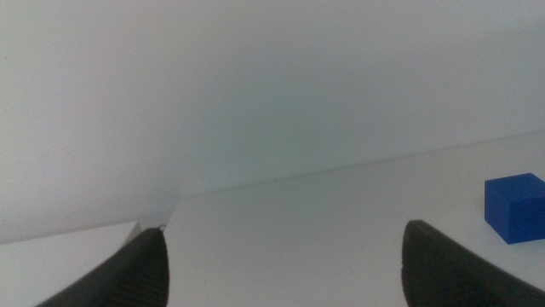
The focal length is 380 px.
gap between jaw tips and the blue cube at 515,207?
349 millimeters
